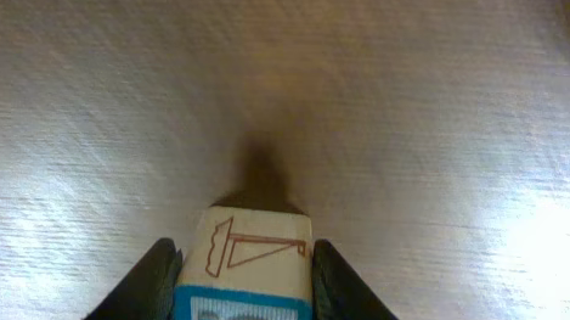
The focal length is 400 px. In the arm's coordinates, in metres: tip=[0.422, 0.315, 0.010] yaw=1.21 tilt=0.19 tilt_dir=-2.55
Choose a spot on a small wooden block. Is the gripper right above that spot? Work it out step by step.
Small wooden block: at (242, 292)
Spot straight below the gripper: (239, 260)
Offset right in the picture ≈ 0.002 m
Offset up in the picture ≈ 0.003 m
Picture right, in the arm's axes = (cos(yaw), sin(yaw)) = (cos(1.21), sin(1.21)) = (0.353, 0.936)
Picture up, in the arm's axes = (-sin(yaw), cos(yaw)) = (-0.936, 0.353)
Move = offset right × picture right + offset up × picture up = 0.002 × (0.353, 0.936) + 0.003 × (-0.936, 0.353) = (-0.002, 0.003) m
New position = tip + move = (0.422, 0.315) + (-0.002, 0.003) = (0.420, 0.318) m
Distance to move = √((-0.002)² + 0.003²) = 0.004 m
Lined up (within 0.02 m)? 0.004 < 0.02, so yes
